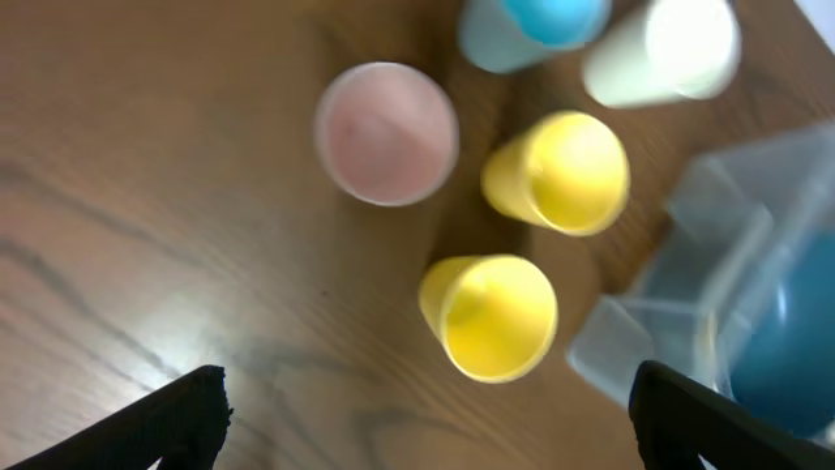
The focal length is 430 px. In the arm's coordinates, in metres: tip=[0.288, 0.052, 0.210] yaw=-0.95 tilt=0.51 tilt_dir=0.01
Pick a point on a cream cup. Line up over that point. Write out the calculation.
Cream cup: at (659, 52)
Going straight down, the gripper lands at: (323, 268)
Error right in the picture ≈ 0.214 m
Error up in the picture ≈ 0.152 m
Picture right, in the arm's axes = (cos(yaw), sin(yaw)) = (cos(-0.95), sin(-0.95)) = (0.582, -0.813)
Picture up, in the arm's axes = (-sin(yaw), cos(yaw)) = (0.813, 0.582)
Move = error right × picture right + error up × picture up = 0.214 × (0.582, -0.813) + 0.152 × (0.813, 0.582) = (0.248, -0.086) m
Goal = tip + move = (0.288, 0.052) + (0.248, -0.086) = (0.536, -0.034) m
Length of the move = √(0.248² + (-0.086)²) = 0.262 m
Lined up to begin with (within 0.02 m)? 0.262 ≥ 0.02, so no
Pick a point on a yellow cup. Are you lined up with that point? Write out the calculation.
Yellow cup: at (492, 315)
Going straight down, the gripper lands at: (323, 268)
Error right in the picture ≈ 0.124 m
Error up in the picture ≈ -0.036 m
Picture right, in the arm's axes = (cos(yaw), sin(yaw)) = (cos(-0.95), sin(-0.95)) = (0.582, -0.813)
Picture up, in the arm's axes = (-sin(yaw), cos(yaw)) = (0.813, 0.582)
Move = error right × picture right + error up × picture up = 0.124 × (0.582, -0.813) + (-0.036) × (0.813, 0.582) = (0.043, -0.122) m
Goal = tip + move = (0.288, 0.052) + (0.043, -0.122) = (0.331, -0.070) m
Length of the move = √(0.043² + (-0.122)²) = 0.129 m
Lined up (within 0.02 m)? 0.129 ≥ 0.02, so no
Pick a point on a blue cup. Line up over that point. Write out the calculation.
Blue cup: at (535, 26)
Going straight down, the gripper lands at: (323, 268)
Error right in the picture ≈ 0.115 m
Error up in the picture ≈ 0.152 m
Picture right, in the arm's axes = (cos(yaw), sin(yaw)) = (cos(-0.95), sin(-0.95)) = (0.582, -0.813)
Picture up, in the arm's axes = (-sin(yaw), cos(yaw)) = (0.813, 0.582)
Move = error right × picture right + error up × picture up = 0.115 × (0.582, -0.813) + 0.152 × (0.813, 0.582) = (0.191, -0.005) m
Goal = tip + move = (0.288, 0.052) + (0.191, -0.005) = (0.479, 0.047) m
Length of the move = √(0.191² + (-0.005)²) = 0.191 m
Lined up to begin with (within 0.02 m)? 0.191 ≥ 0.02, so no
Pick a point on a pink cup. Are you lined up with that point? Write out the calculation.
Pink cup: at (386, 133)
Going straight down, the gripper lands at: (323, 268)
Error right in the picture ≈ 0.045 m
Error up in the picture ≈ 0.098 m
Picture right, in the arm's axes = (cos(yaw), sin(yaw)) = (cos(-0.95), sin(-0.95)) = (0.582, -0.813)
Picture up, in the arm's axes = (-sin(yaw), cos(yaw)) = (0.813, 0.582)
Move = error right × picture right + error up × picture up = 0.045 × (0.582, -0.813) + 0.098 × (0.813, 0.582) = (0.106, 0.020) m
Goal = tip + move = (0.288, 0.052) + (0.106, 0.020) = (0.394, 0.072) m
Length of the move = √(0.106² + 0.020²) = 0.108 m
Lined up (within 0.02 m)? 0.108 ≥ 0.02, so no
